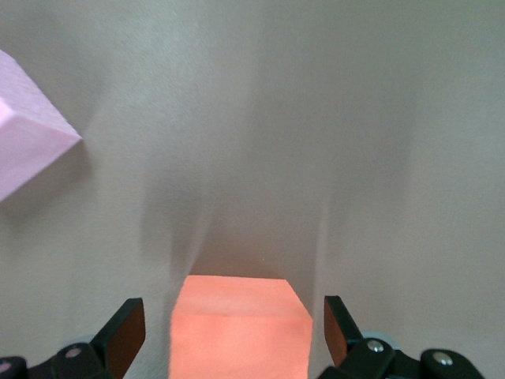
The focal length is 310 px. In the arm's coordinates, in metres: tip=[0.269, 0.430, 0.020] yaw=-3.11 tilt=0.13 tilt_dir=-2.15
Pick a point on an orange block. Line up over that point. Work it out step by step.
Orange block: pixel (241, 328)
Where the gripper would land: (234, 301)
Error right in the image ≈ 0.002 m
Error up in the image ≈ 0.004 m
Image right, in the arm's axes = (cos(yaw), sin(yaw)) = (cos(-3.11), sin(-3.11)) = (-1.000, -0.032)
Image up, in the arm's axes = (-sin(yaw), cos(yaw)) = (0.032, -1.000)
Move = error right × image right + error up × image up = 0.002 × (-1.000, -0.032) + 0.004 × (0.032, -1.000) = (-0.002, -0.004) m
New position = tip + move = (0.269, 0.430) + (-0.002, -0.004) = (0.267, 0.426) m
Distance to move = √((-0.002)² + (-0.004)²) = 0.004 m
Already lined up (within 0.02 m)? 0.004 < 0.02, so yes
